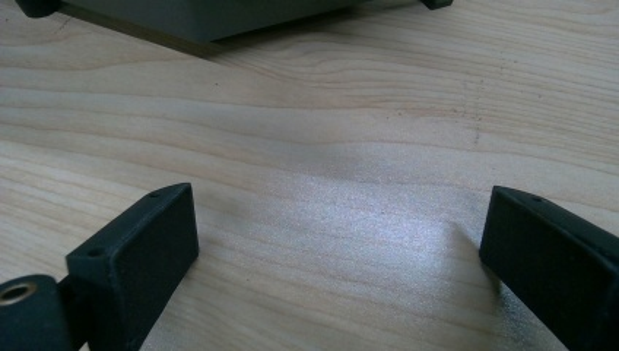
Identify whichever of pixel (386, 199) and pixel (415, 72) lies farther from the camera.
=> pixel (415, 72)
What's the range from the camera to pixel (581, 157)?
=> about 10.2 cm
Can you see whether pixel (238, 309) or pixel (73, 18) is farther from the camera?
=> pixel (73, 18)
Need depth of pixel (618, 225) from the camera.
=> about 9.1 cm
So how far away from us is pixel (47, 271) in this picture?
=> about 8.2 cm
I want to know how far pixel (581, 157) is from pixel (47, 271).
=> about 16.1 cm
